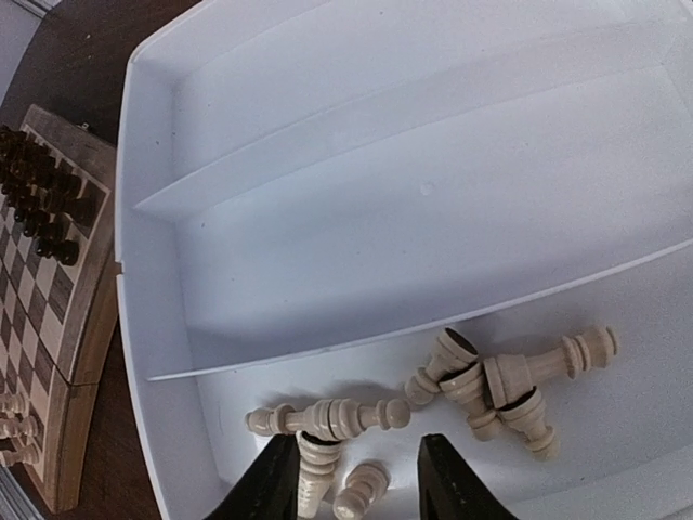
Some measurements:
| gripper line-up move for the white tray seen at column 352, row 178 (centimeters) | 0.2 left, 5.7 up |
| hand lateral shift for the board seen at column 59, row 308 (centimeters) | 19.0 left |
| the white tray depth (from camera) (centimeters) | 15.1 |
